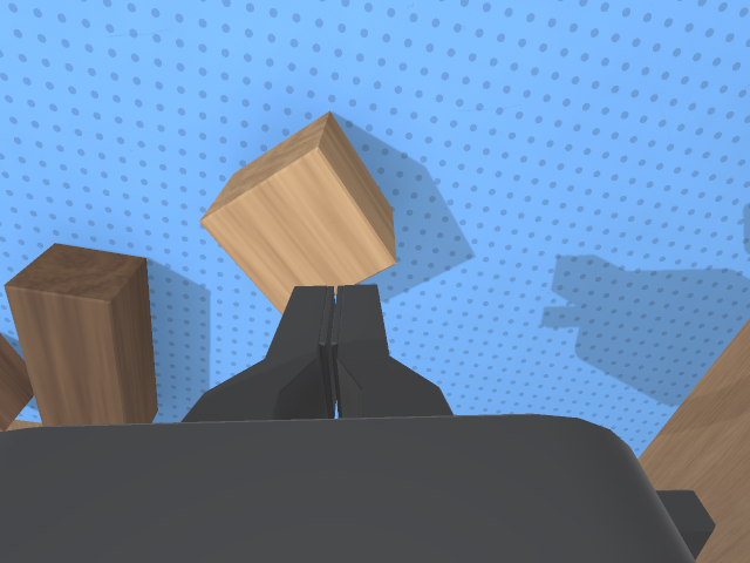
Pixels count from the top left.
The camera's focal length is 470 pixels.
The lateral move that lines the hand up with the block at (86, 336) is 0.136 m to the left.
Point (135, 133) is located 0.175 m from the end effector's fingertips.
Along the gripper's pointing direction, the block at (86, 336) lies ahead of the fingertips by 0.098 m.
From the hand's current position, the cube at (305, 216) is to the left.
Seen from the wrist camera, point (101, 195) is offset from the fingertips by 0.132 m to the left.
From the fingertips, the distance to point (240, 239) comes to 0.096 m.
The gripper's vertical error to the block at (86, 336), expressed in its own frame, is 0.080 m down.
